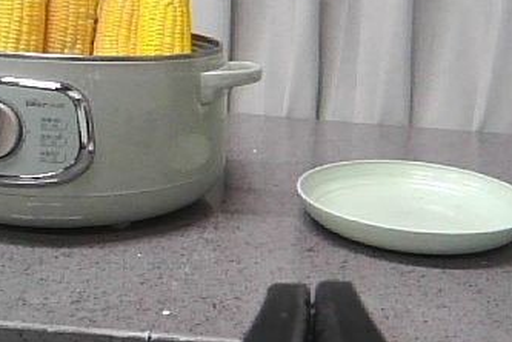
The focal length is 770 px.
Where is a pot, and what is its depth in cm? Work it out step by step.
Pixel: (29, 140)
Edges: (69, 226), (78, 56)
Apparent span = √((78 - 69)² + (226 - 56)²) = 170 px
Actual span ≈ 12.2 cm
Distance = focal length × actual span / apparent span = 770 × 12.2 / 170 = 55.3 cm
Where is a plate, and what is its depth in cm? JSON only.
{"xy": [392, 204], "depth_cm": 67.5}
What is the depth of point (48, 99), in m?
0.518
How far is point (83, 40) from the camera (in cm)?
68.4
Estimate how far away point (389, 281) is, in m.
0.532
